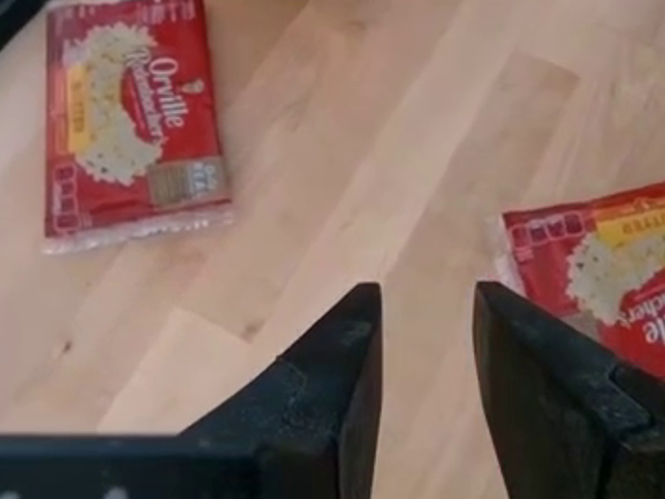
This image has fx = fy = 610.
<question>I'd like to know the width of the red popcorn bag located at (135,165). Answer in a sentence.</question>
<answer>The red popcorn bag located at (135,165) measures 0.10 m across.</answer>
